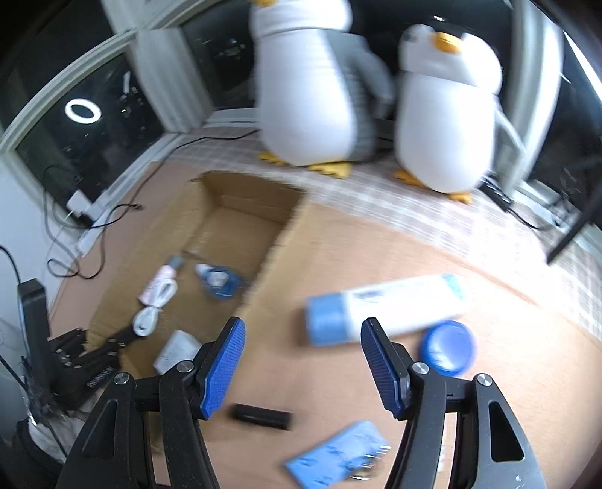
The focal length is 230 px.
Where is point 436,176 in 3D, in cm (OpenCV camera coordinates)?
(15.5, -9.7, 22.2)

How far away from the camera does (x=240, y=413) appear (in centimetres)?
15.8

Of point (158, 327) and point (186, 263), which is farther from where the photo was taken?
point (186, 263)

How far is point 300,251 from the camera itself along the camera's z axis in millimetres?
209

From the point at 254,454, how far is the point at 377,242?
0.784 feet

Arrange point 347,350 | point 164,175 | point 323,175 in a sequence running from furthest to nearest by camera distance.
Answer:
point 164,175
point 323,175
point 347,350

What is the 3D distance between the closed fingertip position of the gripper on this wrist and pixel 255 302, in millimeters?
48

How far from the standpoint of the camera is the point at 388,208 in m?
0.255

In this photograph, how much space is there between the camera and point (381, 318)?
166 millimetres

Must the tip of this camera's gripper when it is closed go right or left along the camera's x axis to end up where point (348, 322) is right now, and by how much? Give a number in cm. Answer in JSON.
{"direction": "right", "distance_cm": 3.4}

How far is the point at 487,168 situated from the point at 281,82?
0.867ft

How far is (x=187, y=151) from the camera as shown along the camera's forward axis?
45.4 centimetres

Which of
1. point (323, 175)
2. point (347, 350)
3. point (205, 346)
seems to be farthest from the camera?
point (323, 175)

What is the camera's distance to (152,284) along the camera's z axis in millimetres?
234

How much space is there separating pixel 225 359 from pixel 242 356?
4.45 inches

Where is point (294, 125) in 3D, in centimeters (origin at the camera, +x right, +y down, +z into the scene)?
(-0.8, -16.4, 24.9)

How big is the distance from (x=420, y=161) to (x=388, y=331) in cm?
19.0

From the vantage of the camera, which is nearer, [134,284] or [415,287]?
[415,287]

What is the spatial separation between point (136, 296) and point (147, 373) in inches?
3.71

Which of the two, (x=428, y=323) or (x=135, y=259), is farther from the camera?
(x=135, y=259)

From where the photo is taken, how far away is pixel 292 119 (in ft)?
0.797

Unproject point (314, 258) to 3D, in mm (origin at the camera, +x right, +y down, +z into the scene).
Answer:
(13, -2, 237)

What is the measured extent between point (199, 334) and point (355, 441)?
17.8cm

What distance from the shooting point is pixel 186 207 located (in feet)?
0.869

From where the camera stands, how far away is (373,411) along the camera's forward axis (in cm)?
15.3

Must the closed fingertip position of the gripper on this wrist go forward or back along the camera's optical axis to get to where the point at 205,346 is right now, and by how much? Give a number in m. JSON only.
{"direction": "back", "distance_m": 0.042}

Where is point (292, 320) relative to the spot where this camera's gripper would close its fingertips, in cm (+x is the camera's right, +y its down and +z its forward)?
(-1.0, 1.8, 7.9)
